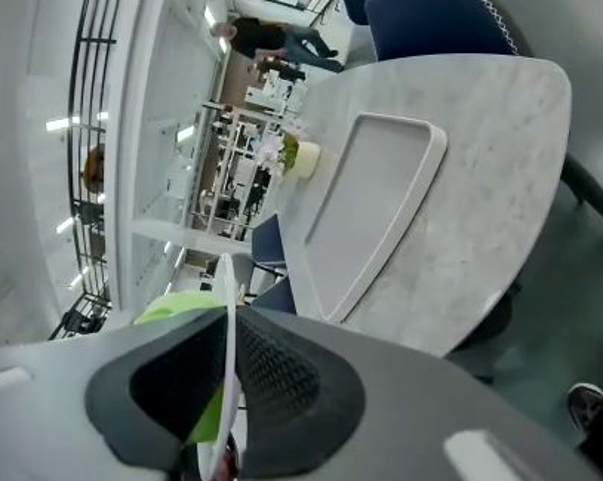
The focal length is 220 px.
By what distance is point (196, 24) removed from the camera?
267.8 centimetres

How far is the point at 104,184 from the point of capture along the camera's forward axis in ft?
7.940

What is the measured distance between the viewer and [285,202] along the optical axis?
1099mm

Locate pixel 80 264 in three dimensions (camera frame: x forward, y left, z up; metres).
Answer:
(3.436, 4.720, -0.757)

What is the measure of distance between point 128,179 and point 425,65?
3.663 meters

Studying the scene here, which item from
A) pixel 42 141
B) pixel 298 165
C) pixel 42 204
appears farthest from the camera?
pixel 42 204

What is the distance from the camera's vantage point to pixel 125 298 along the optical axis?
3.919m

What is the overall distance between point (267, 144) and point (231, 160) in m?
2.620

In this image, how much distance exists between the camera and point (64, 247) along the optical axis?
3.694 metres

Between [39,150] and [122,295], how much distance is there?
11.711 ft

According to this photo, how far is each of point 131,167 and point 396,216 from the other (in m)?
3.525

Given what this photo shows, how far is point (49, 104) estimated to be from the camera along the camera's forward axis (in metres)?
1.773

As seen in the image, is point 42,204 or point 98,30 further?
point 42,204

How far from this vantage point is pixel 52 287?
11.778 feet

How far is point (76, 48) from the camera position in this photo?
53.63 inches

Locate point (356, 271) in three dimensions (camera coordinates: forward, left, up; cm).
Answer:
(45.6, -10.8, -6.1)

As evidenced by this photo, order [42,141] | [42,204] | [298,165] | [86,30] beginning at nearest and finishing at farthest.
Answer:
[298,165]
[86,30]
[42,141]
[42,204]

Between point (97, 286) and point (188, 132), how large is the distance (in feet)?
14.238

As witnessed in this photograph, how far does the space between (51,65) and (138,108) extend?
82.59 inches

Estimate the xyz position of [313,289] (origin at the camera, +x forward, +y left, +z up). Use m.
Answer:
(0.595, -0.032, -0.126)

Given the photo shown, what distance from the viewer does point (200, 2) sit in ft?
7.996

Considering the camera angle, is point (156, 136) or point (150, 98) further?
point (156, 136)

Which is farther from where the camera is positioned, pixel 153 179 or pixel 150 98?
pixel 153 179
